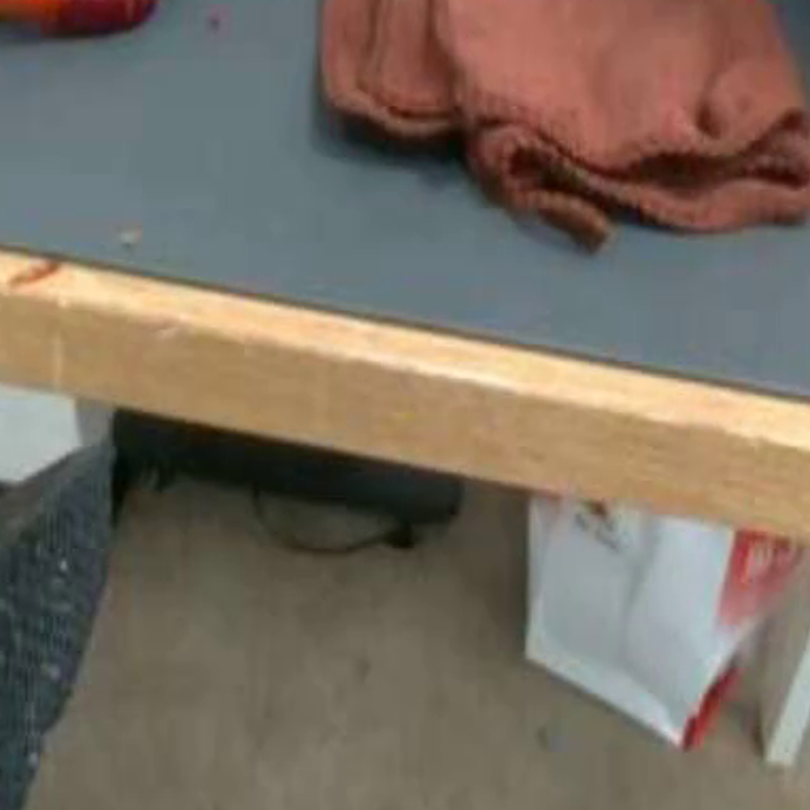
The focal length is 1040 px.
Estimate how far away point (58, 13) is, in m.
0.306
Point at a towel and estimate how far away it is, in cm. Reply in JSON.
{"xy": [558, 11], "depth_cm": 33.5}
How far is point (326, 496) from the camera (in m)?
1.256
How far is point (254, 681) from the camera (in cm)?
111.4
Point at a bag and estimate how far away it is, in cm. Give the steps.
Position in the image: (643, 602)
Edge pixels: (529, 600), (742, 644)
Apparent size = sqrt((742 - 529)^2 + (644 - 600)^2) = 217 px
Real size: about 22.7 cm
Depth = focal length * real size / apparent size = 1040 * 22.7 / 217 = 108.8 cm
